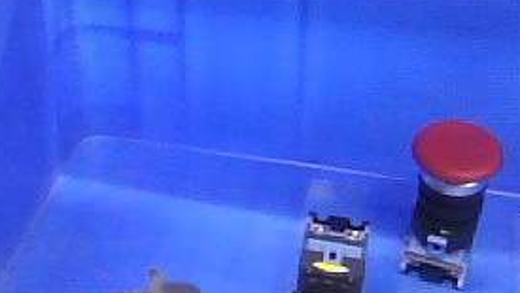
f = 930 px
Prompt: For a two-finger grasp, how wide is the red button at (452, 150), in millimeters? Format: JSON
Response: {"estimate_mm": 38}

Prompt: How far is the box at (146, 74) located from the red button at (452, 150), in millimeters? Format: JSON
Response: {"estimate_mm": 171}

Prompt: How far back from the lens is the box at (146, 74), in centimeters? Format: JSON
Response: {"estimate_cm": 51.3}

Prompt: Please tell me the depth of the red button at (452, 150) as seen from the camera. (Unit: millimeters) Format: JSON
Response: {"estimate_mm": 412}

